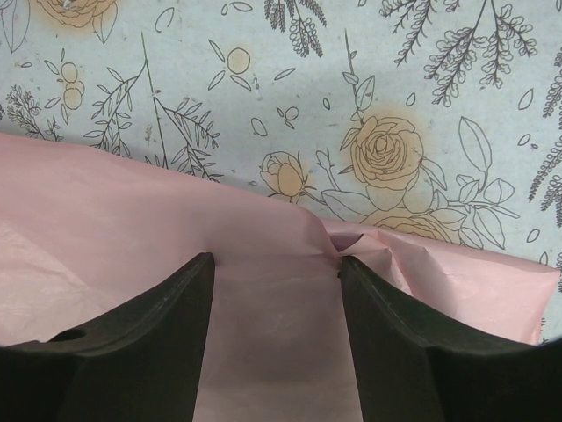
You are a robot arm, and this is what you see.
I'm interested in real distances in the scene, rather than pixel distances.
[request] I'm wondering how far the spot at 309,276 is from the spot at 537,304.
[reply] around 8.5 cm
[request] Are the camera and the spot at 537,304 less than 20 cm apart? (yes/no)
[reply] yes
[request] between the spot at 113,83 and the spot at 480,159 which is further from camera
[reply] the spot at 113,83
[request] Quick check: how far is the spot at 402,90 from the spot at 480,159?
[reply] around 3.7 cm
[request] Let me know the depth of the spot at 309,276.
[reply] around 15.0 cm
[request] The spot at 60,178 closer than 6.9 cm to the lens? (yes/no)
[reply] no
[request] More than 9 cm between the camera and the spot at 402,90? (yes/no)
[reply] yes
